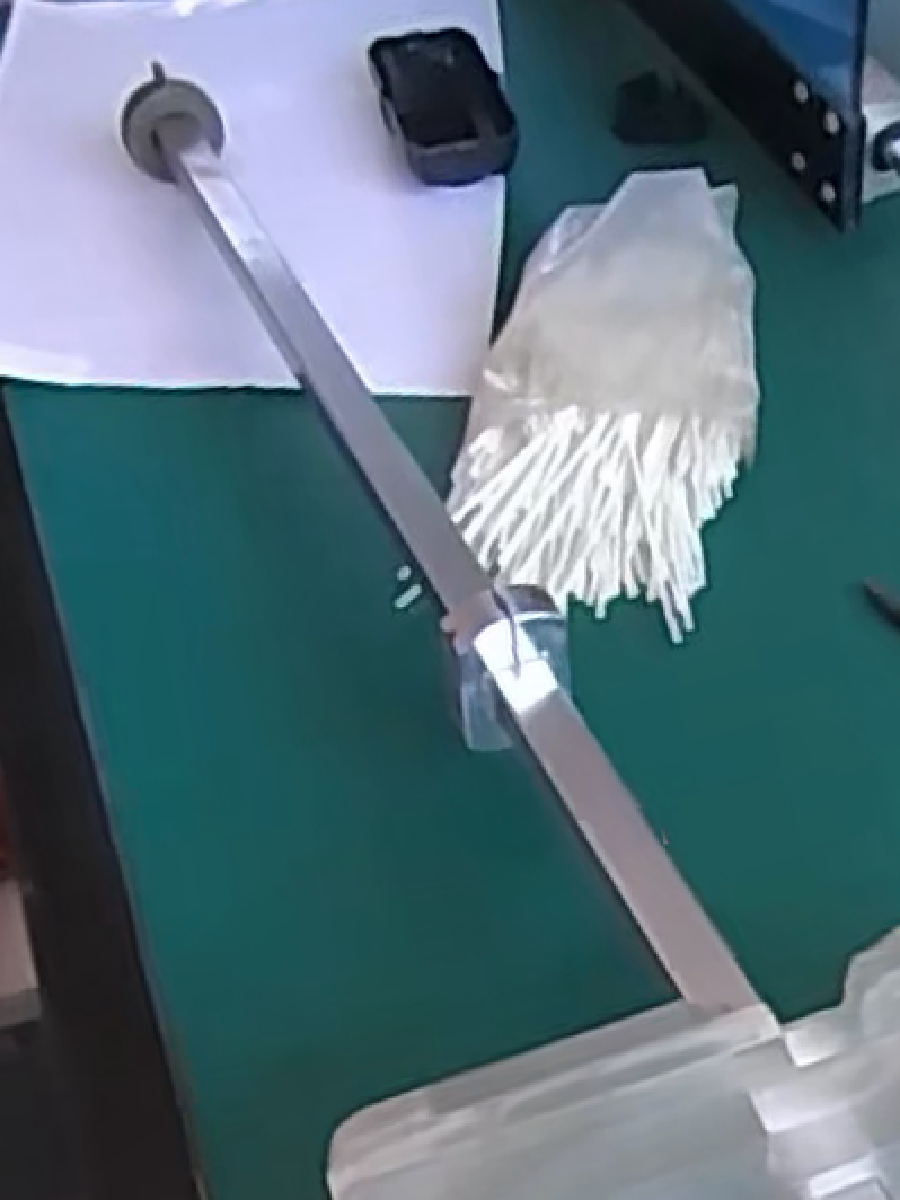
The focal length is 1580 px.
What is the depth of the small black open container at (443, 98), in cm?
73.4
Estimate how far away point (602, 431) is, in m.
0.558
